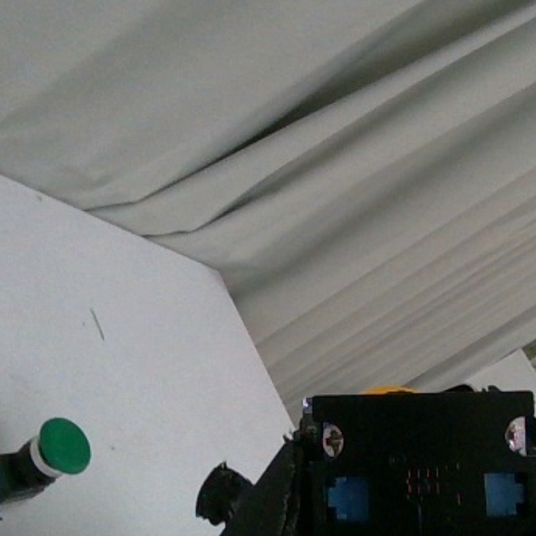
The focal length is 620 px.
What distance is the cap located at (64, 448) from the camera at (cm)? approx. 37.7 cm
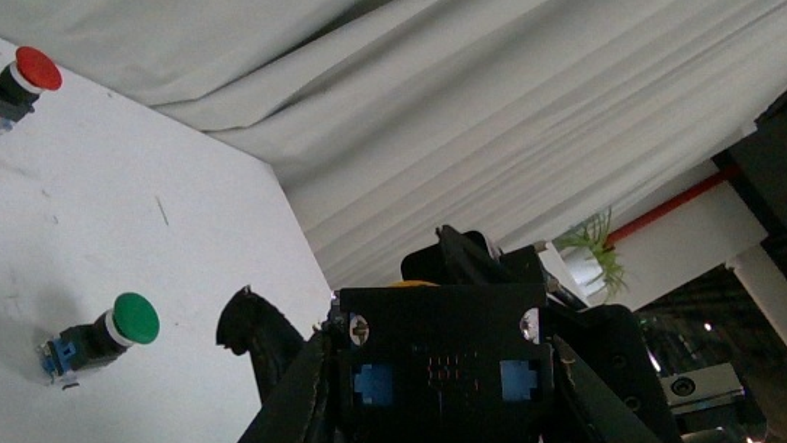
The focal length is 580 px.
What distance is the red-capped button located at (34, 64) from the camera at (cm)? approx. 43.5 cm
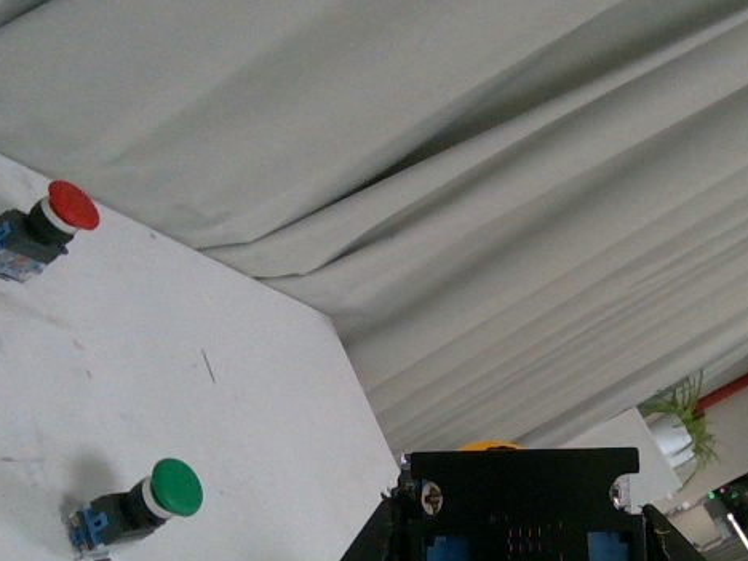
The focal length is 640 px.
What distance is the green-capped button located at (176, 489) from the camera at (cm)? approx. 38.0 cm
